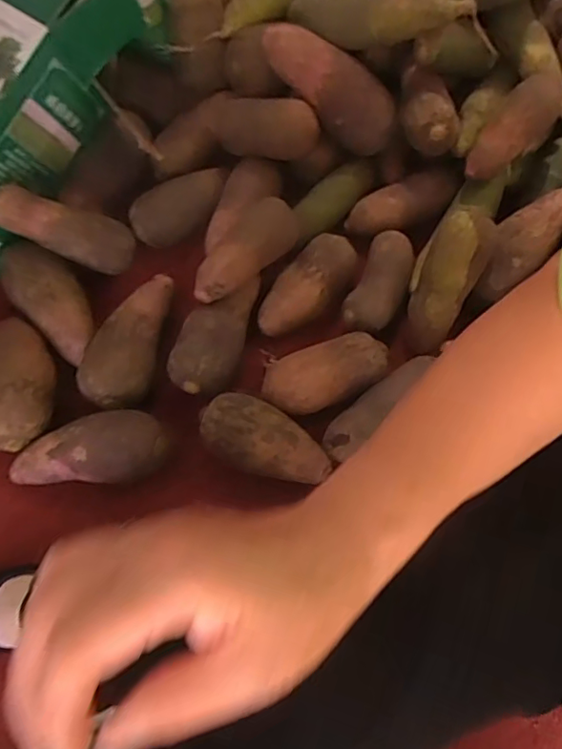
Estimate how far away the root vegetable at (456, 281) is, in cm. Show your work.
Edge pixels: (481, 212), (410, 345)
Actual size ≈ 17.8 cm
Apparent size = √((481 - 410)² + (345 - 212)²) = 151 px
Focal length ≈ 570 px
Depth = focal length × actual size / apparent size = 570 × 17.8 / 151 = 67.2 cm
